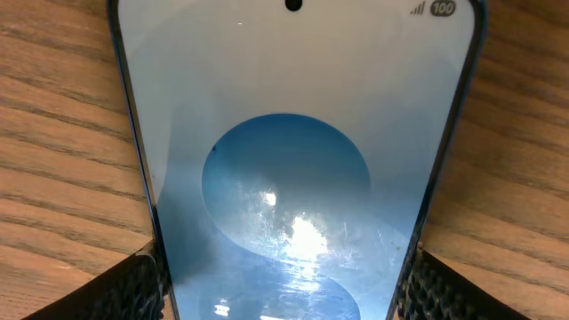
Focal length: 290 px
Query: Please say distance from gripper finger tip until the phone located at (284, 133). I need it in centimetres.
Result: 4.7 centimeters
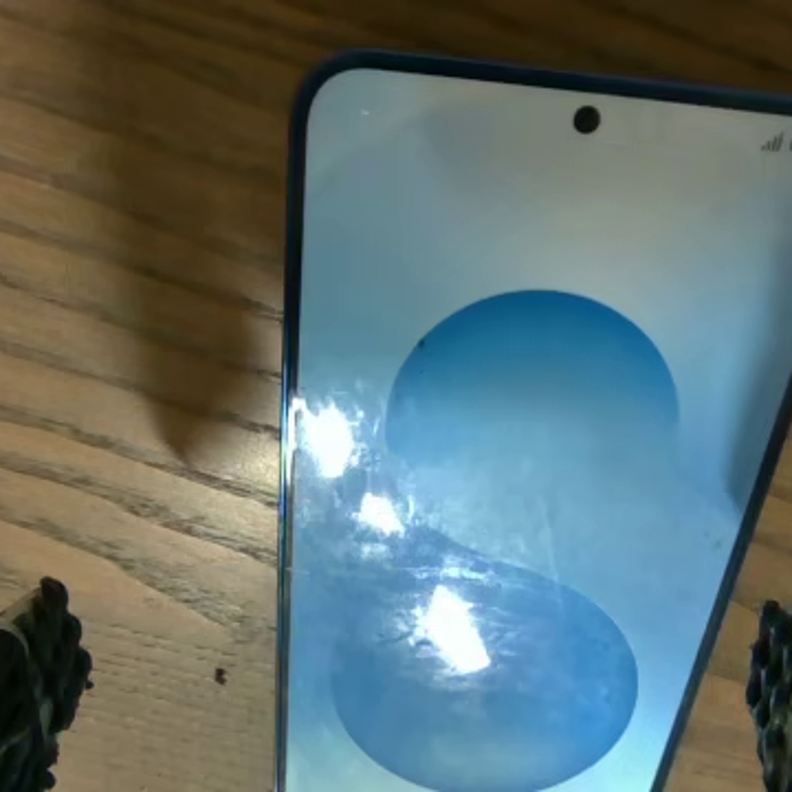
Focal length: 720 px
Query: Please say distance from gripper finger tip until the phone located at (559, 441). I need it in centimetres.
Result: 3.7 centimeters
